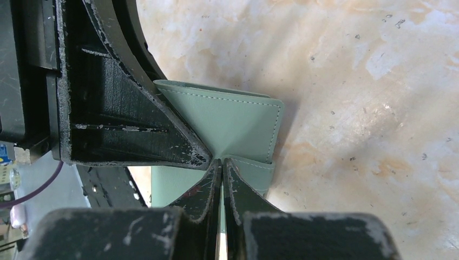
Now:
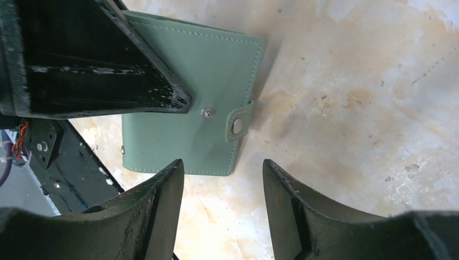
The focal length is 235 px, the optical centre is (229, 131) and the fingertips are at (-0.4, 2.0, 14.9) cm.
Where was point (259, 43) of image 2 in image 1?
[279, 105]
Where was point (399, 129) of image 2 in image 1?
[442, 214]
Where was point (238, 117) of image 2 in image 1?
[260, 173]
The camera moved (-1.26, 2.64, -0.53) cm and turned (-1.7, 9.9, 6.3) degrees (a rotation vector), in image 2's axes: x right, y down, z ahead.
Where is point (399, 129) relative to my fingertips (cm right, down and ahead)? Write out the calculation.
Match in image 1: (442, 214)
Lens distortion: small
With the camera's turn undone = (442, 214) rotated by (1.7, -9.9, -6.3) degrees = (382, 178)
Disparity in y = 178 - 129 = 49 px
Pixels from centre = 178 - 131 = 47 px
Depth = (focal length × move down - pixels from centre × move ahead) / disparity = (235 × 2.64 - 47 × (-0.53)) / 49 = (620.4 - (-24.91)) / 49 = 645.31 / 49 = 13.2 cm
Right of the camera ≈ 9.7 cm
Down from the camera ≈ -0.1 cm
From the fingertips = (right, down, depth) - fingertips = (9.7, -0.1, 13.2) - (-0.4, 2.0, 14.9) = (10.1, -2.1, -1.7) cm
Between the fingers? no
